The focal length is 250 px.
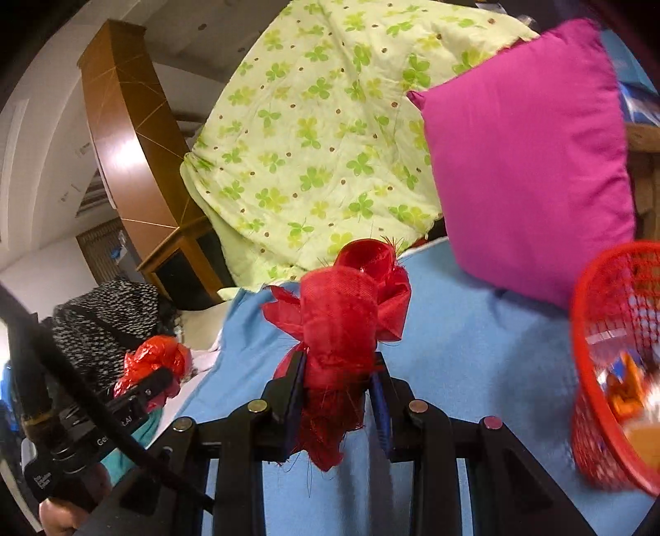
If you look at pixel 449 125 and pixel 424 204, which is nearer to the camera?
pixel 449 125

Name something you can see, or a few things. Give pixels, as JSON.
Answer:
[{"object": "black-and-white speckled garment", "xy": [111, 313]}]

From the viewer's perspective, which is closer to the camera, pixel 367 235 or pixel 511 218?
pixel 511 218

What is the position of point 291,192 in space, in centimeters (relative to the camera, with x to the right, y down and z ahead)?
(-17.2, -40.0, 96.8)

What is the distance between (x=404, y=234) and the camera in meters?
0.823

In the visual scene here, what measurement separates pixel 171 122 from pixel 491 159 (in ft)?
5.207

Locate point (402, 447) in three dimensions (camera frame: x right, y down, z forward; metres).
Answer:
(0.021, 0.047, 0.064)

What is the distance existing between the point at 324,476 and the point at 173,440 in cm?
25.9

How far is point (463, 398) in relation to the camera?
0.833 ft

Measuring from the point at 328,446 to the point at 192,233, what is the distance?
1164mm

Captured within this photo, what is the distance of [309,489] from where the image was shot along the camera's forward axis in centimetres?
23.4

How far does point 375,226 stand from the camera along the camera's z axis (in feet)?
2.819

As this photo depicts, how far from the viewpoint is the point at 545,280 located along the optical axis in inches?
9.50

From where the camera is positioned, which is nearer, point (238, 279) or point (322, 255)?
point (322, 255)

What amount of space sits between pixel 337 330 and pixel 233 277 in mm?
1195

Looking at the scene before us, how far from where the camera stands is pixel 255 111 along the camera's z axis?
0.869 meters

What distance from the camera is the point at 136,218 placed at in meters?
0.954

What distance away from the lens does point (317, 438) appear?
101mm
